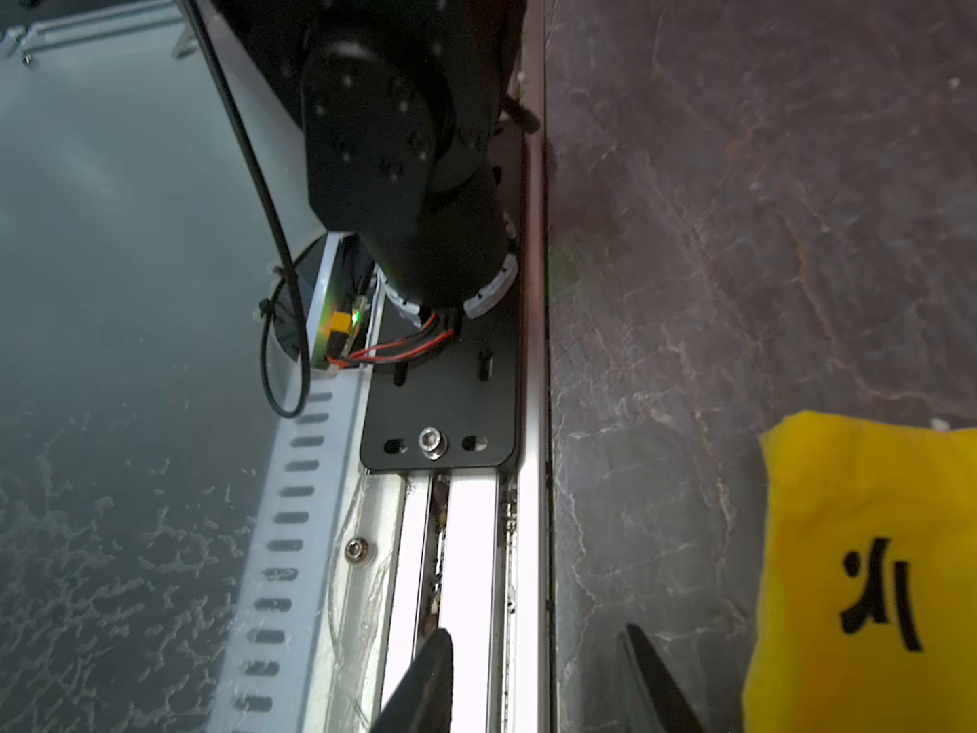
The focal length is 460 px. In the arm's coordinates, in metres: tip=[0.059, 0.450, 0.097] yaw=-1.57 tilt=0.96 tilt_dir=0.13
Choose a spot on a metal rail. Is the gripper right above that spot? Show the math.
Metal rail: at (472, 565)
Going straight down, the gripper lands at: (562, 655)
Gap right in the picture ≈ -0.034 m
Gap up in the picture ≈ 0.030 m
Picture right, in the arm's axes = (cos(yaw), sin(yaw)) = (cos(-1.57), sin(-1.57)) = (0.001, -1.000)
Picture up, in the arm's axes = (-sin(yaw), cos(yaw)) = (1.000, 0.001)
Move = gap right * picture right + gap up * picture up = -0.034 * (0.001, -1.000) + 0.030 * (1.000, 0.001) = (0.030, 0.034) m
Goal = tip + move = (0.059, 0.450) + (0.030, 0.034) = (0.089, 0.484) m
Distance to move = sqrt(0.030^2 + 0.034^2) = 0.045 m
Lined up (within 0.02 m)? 0.045 >= 0.02, so no
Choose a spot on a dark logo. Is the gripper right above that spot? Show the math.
Dark logo: at (879, 592)
Going straight down, the gripper lands at: (562, 655)
Gap right in the picture ≈ 0.105 m
Gap up in the picture ≈ 0.016 m
Picture right, in the arm's axes = (cos(yaw), sin(yaw)) = (cos(-1.57), sin(-1.57)) = (0.001, -1.000)
Picture up, in the arm's axes = (-sin(yaw), cos(yaw)) = (1.000, 0.001)
Move = gap right * picture right + gap up * picture up = 0.105 * (0.001, -1.000) + 0.016 * (1.000, 0.001) = (0.016, -0.105) m
Goal = tip + move = (0.059, 0.450) + (0.016, -0.105) = (0.075, 0.345) m
Distance to move = sqrt(0.016^2 + (-0.105)^2) = 0.106 m
Lined up (within 0.02 m)? 0.106 >= 0.02, so no
